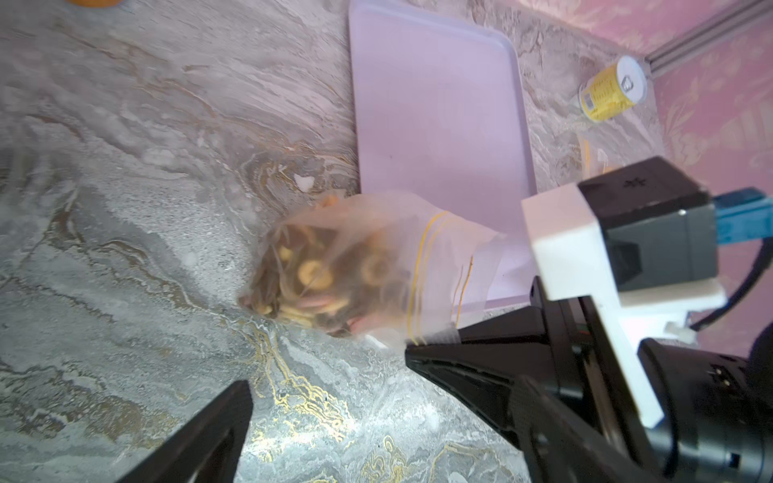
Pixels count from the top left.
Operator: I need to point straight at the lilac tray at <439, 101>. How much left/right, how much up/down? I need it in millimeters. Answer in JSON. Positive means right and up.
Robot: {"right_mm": 76, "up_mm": 76}
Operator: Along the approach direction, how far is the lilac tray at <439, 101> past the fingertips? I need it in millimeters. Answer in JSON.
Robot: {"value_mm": 345}
